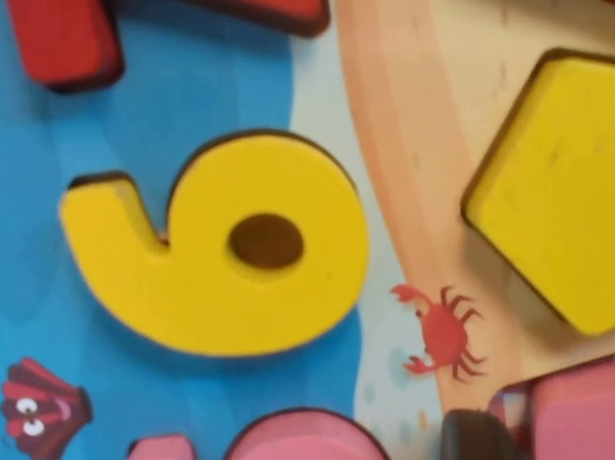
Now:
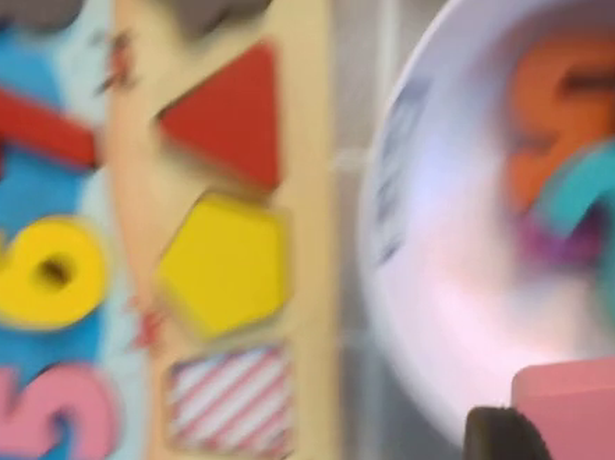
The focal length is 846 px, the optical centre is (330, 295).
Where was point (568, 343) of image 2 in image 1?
out of view
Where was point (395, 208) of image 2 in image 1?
out of view
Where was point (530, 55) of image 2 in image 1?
out of view
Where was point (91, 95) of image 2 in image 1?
out of view
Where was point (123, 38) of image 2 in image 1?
out of view
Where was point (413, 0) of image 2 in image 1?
out of view
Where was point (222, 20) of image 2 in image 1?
out of view
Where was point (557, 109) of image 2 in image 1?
out of view
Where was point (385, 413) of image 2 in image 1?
out of view
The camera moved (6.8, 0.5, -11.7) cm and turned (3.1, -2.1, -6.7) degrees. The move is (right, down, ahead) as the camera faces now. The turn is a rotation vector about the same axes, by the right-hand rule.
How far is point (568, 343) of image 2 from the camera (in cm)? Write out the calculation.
Match in image 1: out of view, so can't triangulate
Depth by eye: about 22.9 cm
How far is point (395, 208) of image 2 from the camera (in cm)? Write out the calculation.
Match in image 1: out of view, so can't triangulate
Depth by eye: about 21.1 cm
